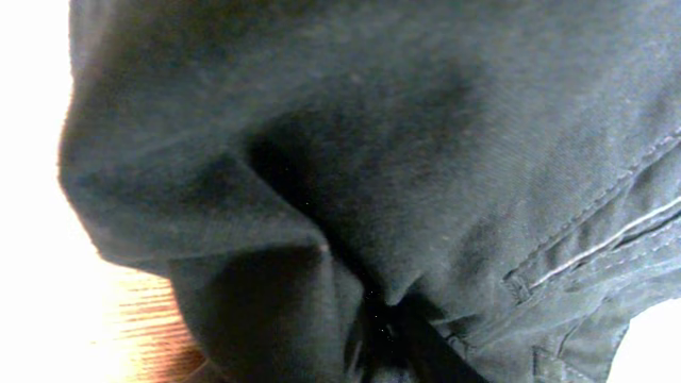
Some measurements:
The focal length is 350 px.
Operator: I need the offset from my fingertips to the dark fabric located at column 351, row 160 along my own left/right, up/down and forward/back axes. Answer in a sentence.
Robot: To bring the fingertips to the dark fabric located at column 351, row 160, the gripper must move 0.3 cm to the right, 4.5 cm up and 0.1 cm forward.
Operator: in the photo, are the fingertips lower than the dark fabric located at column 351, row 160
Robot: Yes.
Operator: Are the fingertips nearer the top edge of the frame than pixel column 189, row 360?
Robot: Yes.
